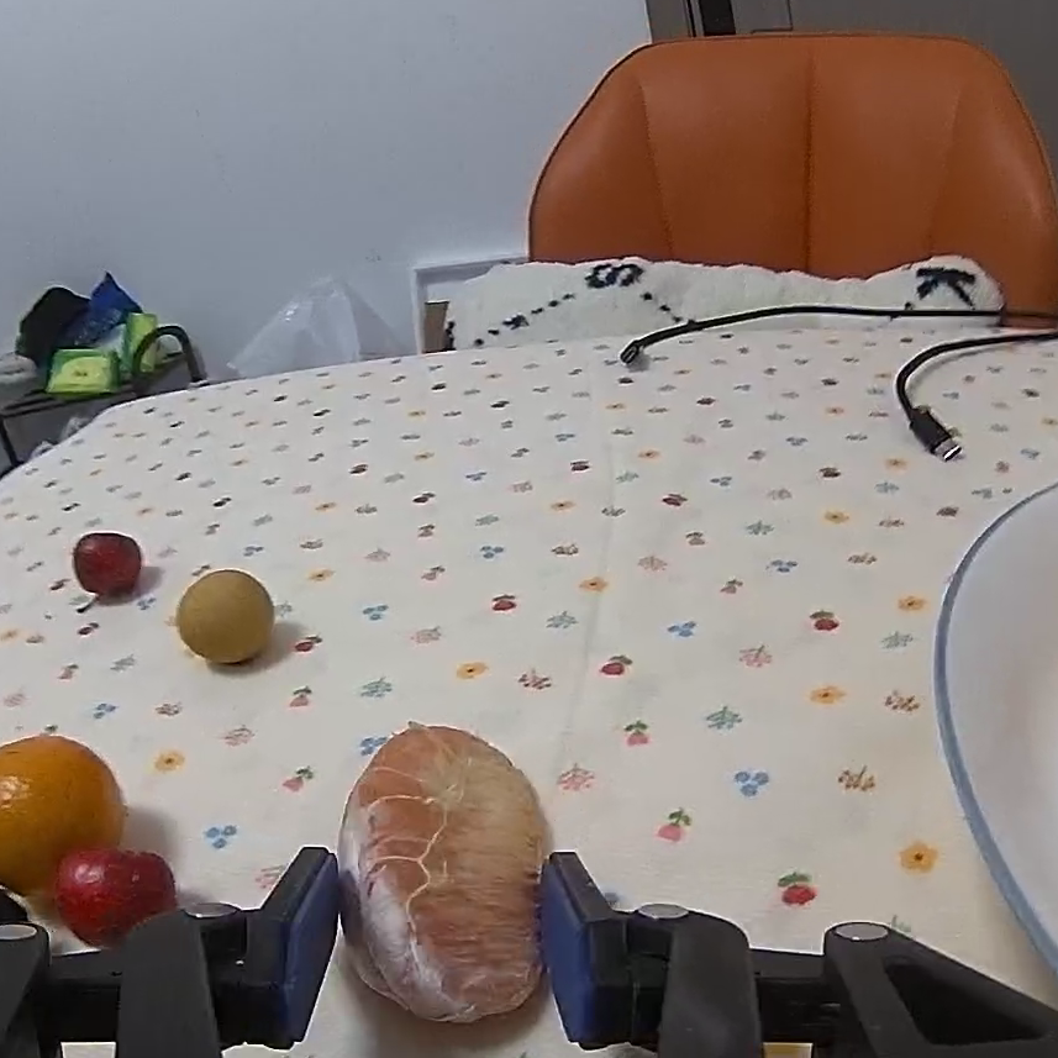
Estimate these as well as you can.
Input: If every pixel's y is replaced by the image height minus y, which side of the brown-green fruit near (221, 612) does the orange near (43, 796) land on, right or left?
A. right
B. left
Output: B
Input: If the orange near (43, 796) tows the brown-green fruit near (221, 612) behind it, which way is the pair heading in the image, left or right?
A. right
B. left
Output: B
Input: If you crop this photo from the top edge downward, is the orange near (43, 796) the last of the two to be cut away, compared with the brown-green fruit near (221, 612)?
A. no
B. yes
Output: B
